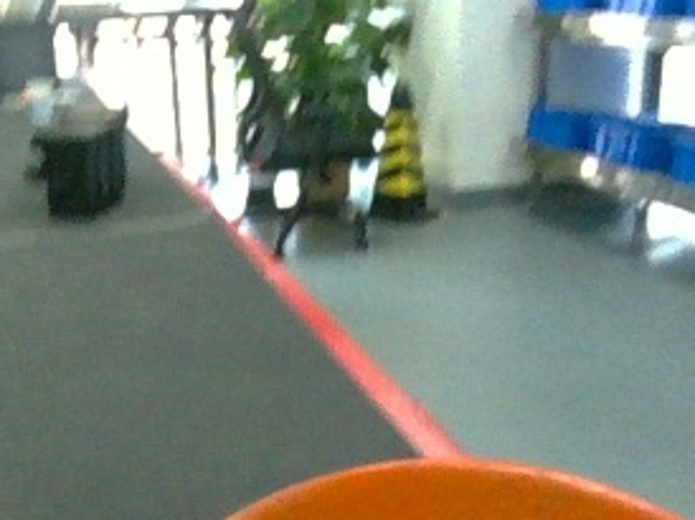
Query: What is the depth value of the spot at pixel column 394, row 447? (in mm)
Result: about 846 millimetres
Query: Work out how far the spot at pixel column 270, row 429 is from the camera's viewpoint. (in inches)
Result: about 34.5 inches
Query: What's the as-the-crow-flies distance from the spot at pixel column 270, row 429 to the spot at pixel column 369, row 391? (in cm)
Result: about 11.5 centimetres
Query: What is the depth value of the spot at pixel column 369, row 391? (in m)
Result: about 0.947 metres
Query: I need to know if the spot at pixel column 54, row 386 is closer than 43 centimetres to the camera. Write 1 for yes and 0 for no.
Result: 0
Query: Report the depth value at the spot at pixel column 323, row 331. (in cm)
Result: about 109.2 centimetres
